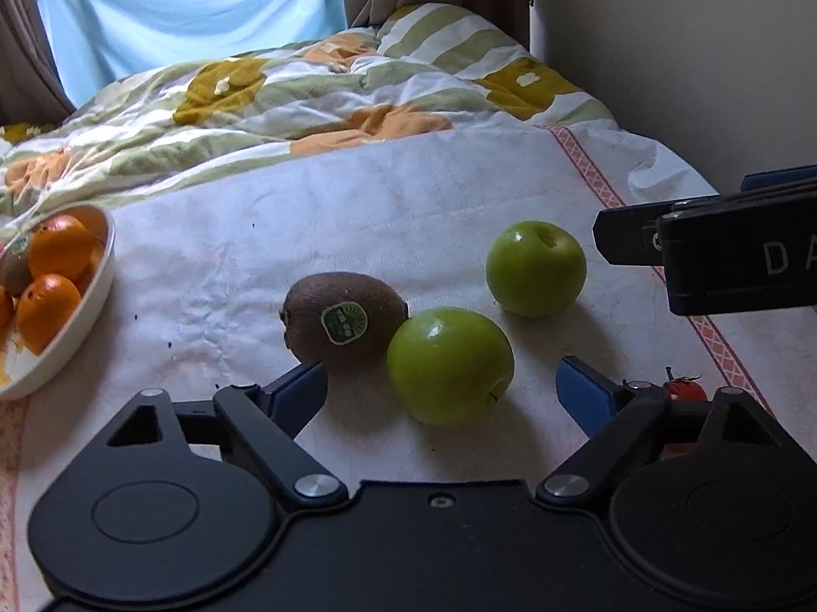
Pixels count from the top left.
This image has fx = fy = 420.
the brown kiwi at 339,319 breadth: 2.4 in.
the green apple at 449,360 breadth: 2.1 in.
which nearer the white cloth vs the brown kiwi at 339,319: The brown kiwi.
